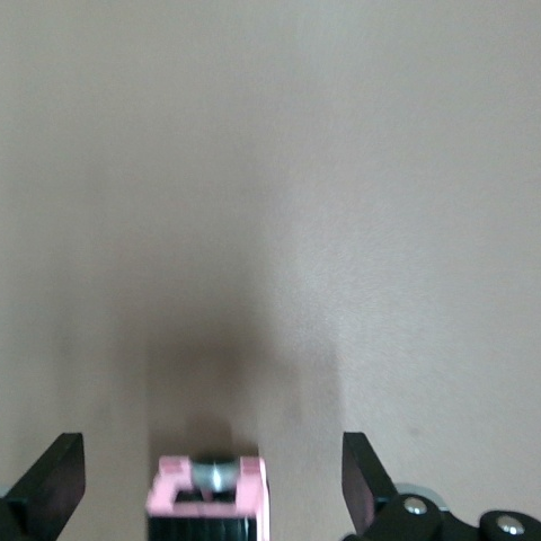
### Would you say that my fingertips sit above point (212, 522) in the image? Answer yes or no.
Yes

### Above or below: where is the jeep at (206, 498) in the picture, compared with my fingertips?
Below

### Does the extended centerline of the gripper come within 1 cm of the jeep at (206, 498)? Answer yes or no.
No

